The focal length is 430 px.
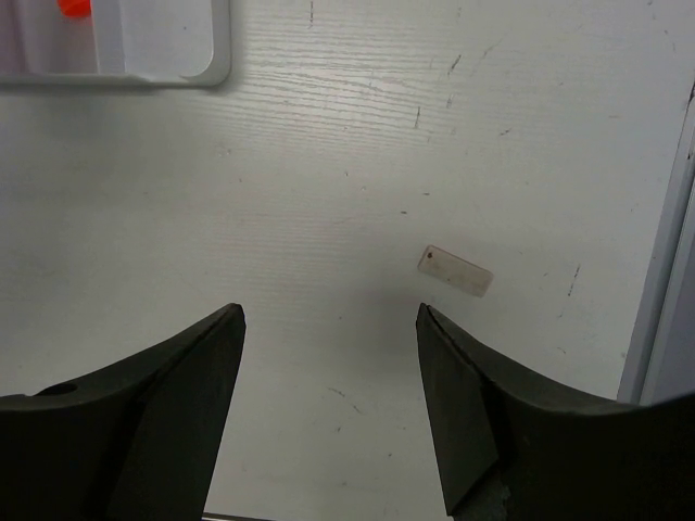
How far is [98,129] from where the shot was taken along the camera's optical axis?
32.3 centimetres

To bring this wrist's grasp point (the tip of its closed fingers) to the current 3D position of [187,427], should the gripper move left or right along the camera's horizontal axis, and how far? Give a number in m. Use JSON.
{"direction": "left", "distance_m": 0.031}

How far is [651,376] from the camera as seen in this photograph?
1.134ft

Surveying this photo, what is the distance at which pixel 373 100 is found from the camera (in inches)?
12.08

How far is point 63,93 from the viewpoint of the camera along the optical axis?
12.54 inches

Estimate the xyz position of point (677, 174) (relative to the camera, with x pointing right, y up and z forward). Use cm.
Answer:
(24.0, 6.8, 30.6)

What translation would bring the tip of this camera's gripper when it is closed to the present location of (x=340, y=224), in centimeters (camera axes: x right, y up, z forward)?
(0.1, 5.0, 18.0)

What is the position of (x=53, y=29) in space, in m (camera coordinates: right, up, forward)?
(-0.213, 0.172, 0.305)

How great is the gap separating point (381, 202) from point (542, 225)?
0.123 metres

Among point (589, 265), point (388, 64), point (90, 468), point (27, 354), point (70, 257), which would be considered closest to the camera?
point (90, 468)

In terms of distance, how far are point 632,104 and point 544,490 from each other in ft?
1.076

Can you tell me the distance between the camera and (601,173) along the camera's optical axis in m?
0.309

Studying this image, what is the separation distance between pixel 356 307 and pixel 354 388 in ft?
0.236

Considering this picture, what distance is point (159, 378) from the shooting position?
0.084m

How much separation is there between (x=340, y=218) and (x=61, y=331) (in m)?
0.264

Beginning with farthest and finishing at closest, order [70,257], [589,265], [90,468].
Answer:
[70,257] > [589,265] > [90,468]

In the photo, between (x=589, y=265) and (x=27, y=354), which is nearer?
(x=589, y=265)

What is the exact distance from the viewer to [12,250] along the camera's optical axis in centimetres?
35.1

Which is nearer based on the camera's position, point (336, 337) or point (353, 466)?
point (336, 337)

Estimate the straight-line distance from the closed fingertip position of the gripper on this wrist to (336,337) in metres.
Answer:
0.206

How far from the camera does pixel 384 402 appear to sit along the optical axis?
36.3 centimetres

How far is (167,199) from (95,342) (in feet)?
0.481

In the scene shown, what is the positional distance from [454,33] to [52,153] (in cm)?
31.7

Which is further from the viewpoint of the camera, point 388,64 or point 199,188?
point 199,188

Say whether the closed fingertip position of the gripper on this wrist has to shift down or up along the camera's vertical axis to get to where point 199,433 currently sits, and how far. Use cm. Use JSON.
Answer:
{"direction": "down", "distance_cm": 2.5}

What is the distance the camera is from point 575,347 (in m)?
0.341

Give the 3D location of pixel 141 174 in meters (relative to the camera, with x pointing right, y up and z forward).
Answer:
(-0.161, 0.072, 0.330)
